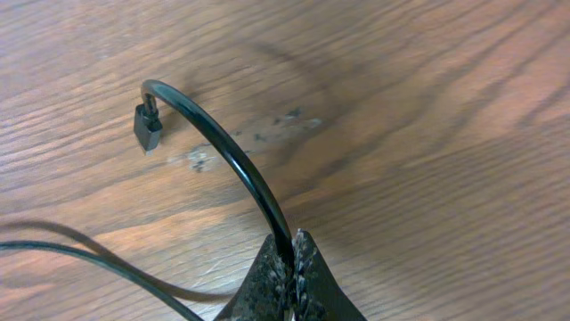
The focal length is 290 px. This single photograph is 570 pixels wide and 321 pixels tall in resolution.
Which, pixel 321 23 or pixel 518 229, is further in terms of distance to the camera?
pixel 321 23

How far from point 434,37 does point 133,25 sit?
0.648 ft

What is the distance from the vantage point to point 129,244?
6.59 inches

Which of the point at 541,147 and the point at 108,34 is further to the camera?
the point at 108,34

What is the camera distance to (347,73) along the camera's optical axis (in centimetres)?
17.7

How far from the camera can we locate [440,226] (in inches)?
6.14

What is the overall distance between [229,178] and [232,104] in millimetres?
46

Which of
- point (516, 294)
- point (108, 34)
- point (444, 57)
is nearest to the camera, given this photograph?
point (516, 294)

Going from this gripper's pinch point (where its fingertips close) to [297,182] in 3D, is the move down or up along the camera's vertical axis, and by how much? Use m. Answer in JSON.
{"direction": "up", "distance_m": 0.021}

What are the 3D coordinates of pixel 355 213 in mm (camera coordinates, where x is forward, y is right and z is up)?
(161, 41, -30)

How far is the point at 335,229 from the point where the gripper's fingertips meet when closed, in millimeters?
72

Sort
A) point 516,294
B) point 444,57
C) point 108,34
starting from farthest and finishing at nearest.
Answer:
point 108,34 → point 444,57 → point 516,294

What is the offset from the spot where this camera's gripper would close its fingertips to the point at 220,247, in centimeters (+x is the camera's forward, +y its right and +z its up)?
(6.8, -3.5, -1.5)

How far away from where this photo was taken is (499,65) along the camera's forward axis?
0.171 metres

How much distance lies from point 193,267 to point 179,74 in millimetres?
119

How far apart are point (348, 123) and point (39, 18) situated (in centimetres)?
22.8

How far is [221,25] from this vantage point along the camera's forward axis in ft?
0.626

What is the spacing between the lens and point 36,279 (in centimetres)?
16.8

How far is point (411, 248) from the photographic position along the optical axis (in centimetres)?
15.5

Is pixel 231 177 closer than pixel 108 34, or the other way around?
pixel 231 177

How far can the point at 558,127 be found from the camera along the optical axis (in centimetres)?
16.1

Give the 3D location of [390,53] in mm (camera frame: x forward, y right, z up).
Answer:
(177, 67, 65)

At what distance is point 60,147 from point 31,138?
2.2 centimetres

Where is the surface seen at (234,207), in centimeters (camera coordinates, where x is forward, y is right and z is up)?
(16.7, -2.7, -2.8)

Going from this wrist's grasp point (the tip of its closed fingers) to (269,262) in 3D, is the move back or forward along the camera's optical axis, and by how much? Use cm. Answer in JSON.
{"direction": "back", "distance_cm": 2.1}

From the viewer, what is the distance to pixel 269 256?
0.078 metres

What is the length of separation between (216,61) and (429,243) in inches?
6.53
